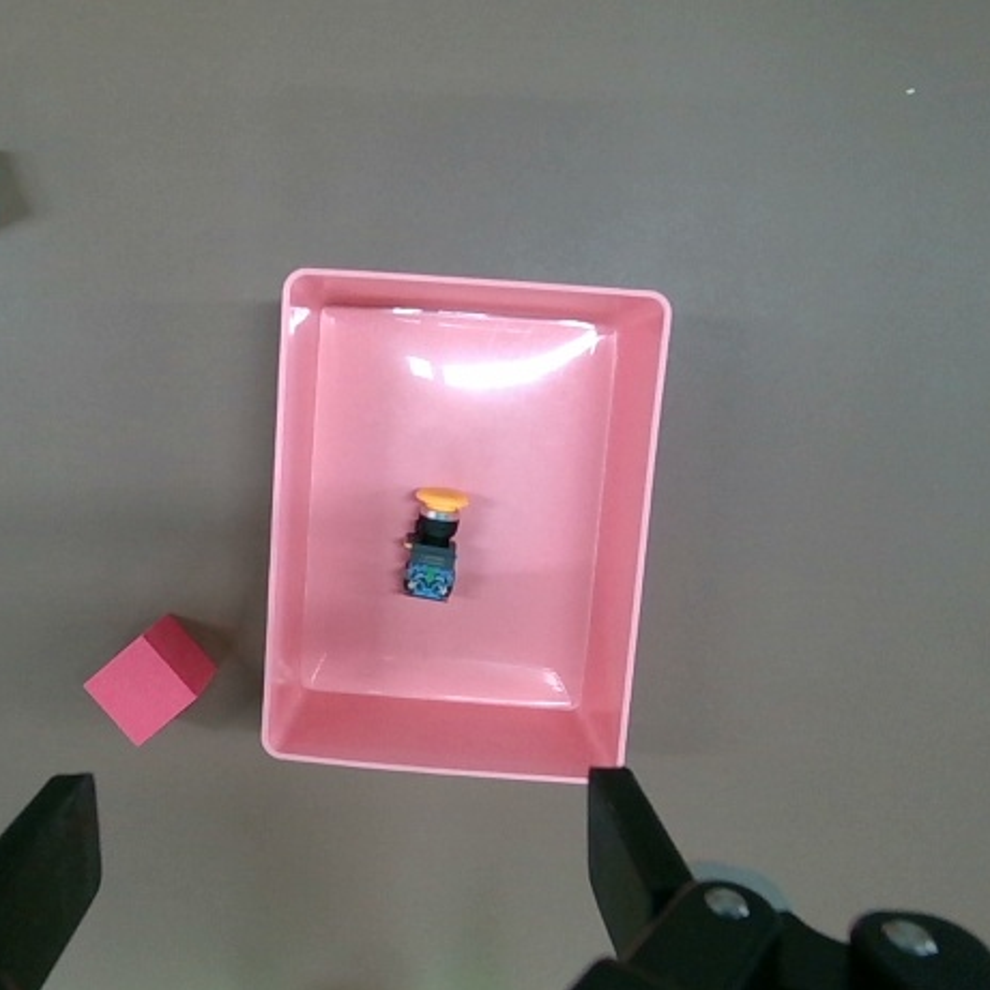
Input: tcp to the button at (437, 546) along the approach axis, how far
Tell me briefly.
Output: About 0.434 metres along the axis.
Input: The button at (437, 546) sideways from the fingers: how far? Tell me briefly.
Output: Estimate: 0.043 metres right.
